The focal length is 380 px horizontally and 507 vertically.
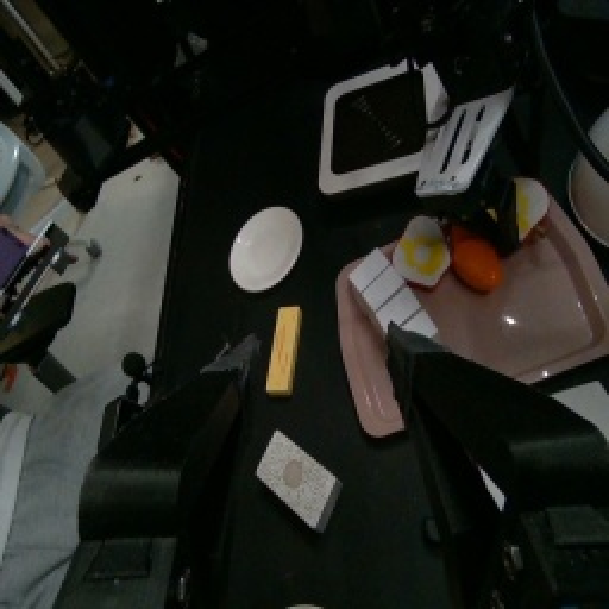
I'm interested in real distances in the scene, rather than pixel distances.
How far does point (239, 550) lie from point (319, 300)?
0.208 metres

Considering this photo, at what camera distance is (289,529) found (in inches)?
13.00

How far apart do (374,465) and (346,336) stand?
10.0 cm

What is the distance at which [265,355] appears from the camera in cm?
42.7

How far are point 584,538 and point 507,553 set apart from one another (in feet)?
0.046

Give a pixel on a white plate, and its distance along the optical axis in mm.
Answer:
(265, 248), 494 mm

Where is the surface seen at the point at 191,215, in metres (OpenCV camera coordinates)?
(-0.183, -0.104, 0.595)

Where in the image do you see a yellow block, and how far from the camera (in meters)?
(286,346), 0.404 meters

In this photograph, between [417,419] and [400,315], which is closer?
[417,419]

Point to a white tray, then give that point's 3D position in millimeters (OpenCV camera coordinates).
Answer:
[374,124], at (86, -169, 472)

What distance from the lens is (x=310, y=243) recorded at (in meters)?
0.470

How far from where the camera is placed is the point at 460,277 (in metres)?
0.360

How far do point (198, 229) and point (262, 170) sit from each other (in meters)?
0.120

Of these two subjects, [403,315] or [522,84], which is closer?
[522,84]

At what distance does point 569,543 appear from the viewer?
0.067m

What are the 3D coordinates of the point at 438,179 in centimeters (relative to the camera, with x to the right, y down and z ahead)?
(9.7, -6.8, 27.4)

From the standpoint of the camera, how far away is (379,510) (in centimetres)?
31.0

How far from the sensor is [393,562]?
0.947 feet

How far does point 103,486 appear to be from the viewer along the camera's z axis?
0.070 metres
